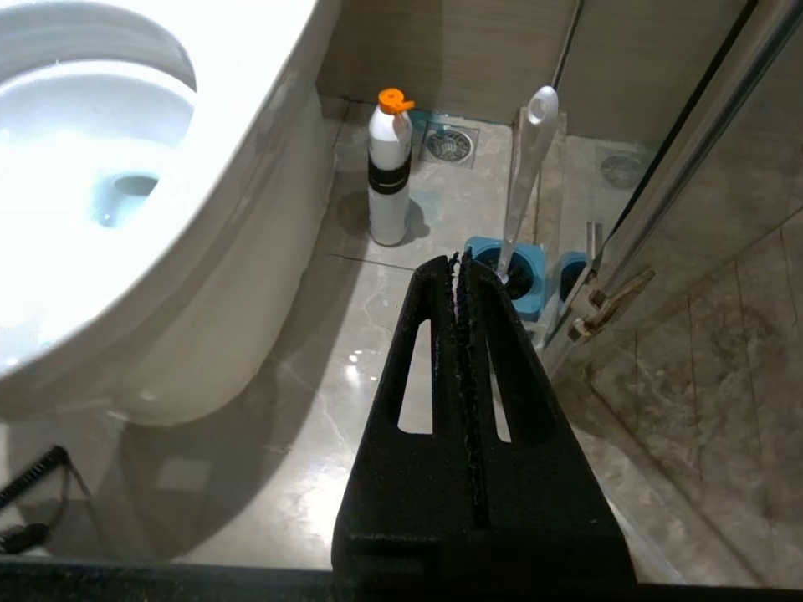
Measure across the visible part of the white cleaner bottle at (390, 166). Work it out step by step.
Real span ≈ 5.7 cm
Edge pixels: (369, 165), (410, 167)
Span in the image = sqrt((410 - 369)^2 + (167 - 165)^2) = 41 px
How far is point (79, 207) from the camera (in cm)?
60.7
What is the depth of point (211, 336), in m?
0.631
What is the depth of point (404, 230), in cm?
86.8
